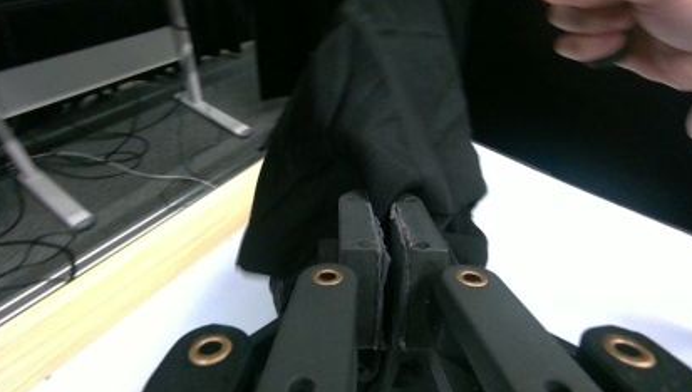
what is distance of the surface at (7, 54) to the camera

1.333 meters.

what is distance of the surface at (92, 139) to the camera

1.583 meters.

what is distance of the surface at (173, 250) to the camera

0.437 meters.

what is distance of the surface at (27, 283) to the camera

1.094 meters.

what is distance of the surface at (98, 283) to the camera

0.396 meters.

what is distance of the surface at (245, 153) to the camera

1.620 meters.

